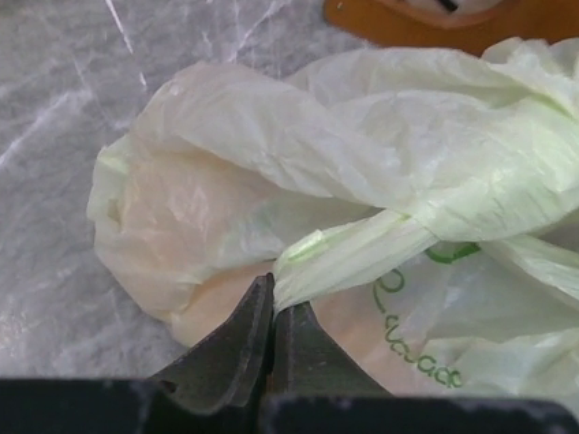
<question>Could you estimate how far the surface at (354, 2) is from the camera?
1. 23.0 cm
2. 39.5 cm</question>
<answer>2.</answer>
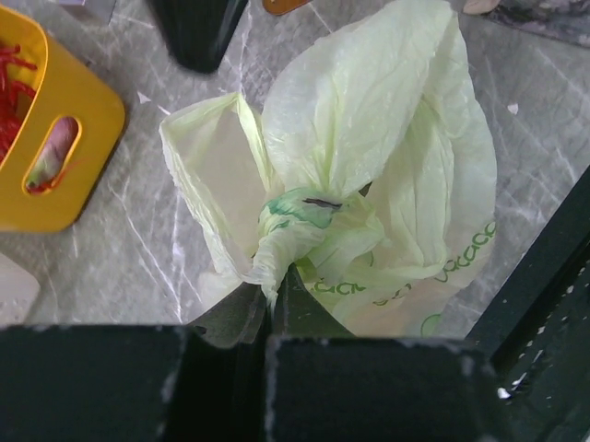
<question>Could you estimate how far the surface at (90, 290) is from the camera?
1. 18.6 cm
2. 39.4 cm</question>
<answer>2.</answer>
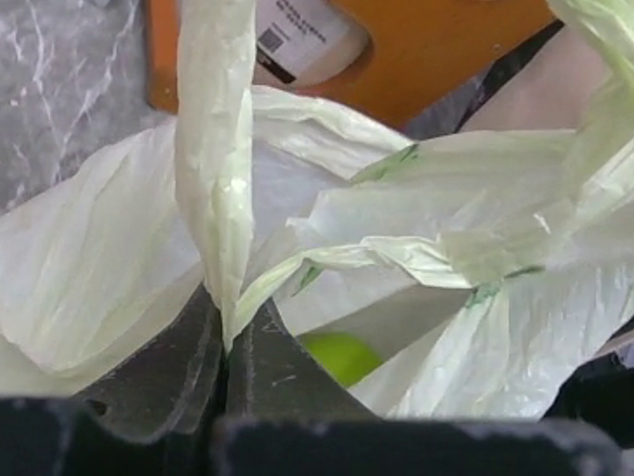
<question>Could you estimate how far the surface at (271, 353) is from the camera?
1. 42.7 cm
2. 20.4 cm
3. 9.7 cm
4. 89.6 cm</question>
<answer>3.</answer>
